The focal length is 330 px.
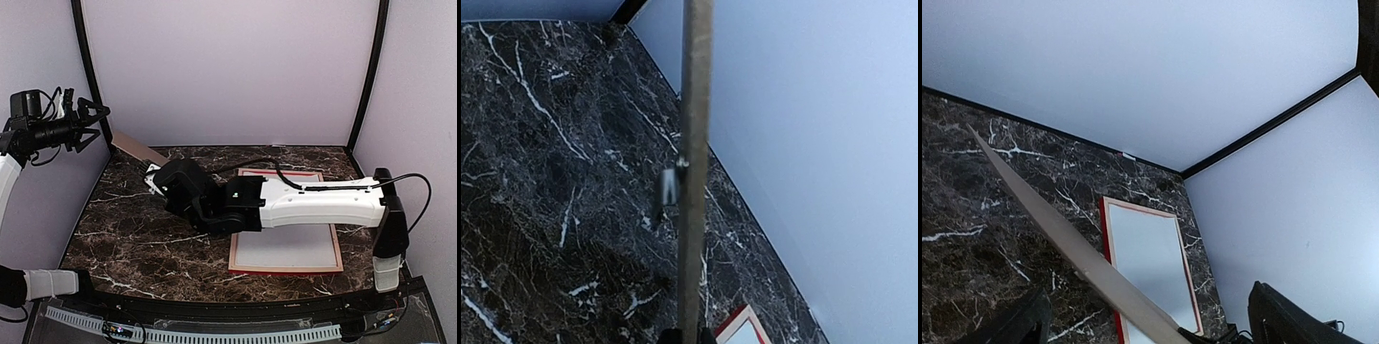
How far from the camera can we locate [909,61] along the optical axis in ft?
1.453

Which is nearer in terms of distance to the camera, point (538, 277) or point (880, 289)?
point (538, 277)

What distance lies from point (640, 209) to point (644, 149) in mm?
110

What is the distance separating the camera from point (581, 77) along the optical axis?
500mm

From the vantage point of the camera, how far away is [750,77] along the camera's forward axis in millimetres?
605

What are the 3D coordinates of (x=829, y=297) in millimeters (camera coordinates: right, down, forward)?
(302, 269, 631)

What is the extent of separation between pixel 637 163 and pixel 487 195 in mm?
238

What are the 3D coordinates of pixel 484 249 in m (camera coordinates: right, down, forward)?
(-0.209, 0.079, 0.284)

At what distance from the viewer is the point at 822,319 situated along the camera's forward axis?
0.651 m

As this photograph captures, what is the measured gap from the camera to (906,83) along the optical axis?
45.6 cm

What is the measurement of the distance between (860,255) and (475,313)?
0.634 metres

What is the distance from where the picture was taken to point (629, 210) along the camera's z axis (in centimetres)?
44.2

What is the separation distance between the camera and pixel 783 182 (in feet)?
2.054

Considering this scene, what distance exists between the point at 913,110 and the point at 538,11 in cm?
68.3

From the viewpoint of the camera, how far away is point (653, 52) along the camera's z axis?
2.308 ft

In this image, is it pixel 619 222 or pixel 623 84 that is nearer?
pixel 619 222

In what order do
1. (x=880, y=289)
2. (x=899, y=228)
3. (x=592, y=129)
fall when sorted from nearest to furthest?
1. (x=592, y=129)
2. (x=899, y=228)
3. (x=880, y=289)

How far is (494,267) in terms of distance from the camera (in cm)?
28.2

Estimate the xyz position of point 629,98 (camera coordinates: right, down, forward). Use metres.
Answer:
(-0.106, -0.129, 0.560)

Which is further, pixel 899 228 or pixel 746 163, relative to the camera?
pixel 746 163

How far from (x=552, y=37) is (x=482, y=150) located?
10.43 inches

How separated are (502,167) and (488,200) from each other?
0.154 feet

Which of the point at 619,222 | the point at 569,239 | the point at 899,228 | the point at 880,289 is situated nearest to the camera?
the point at 569,239
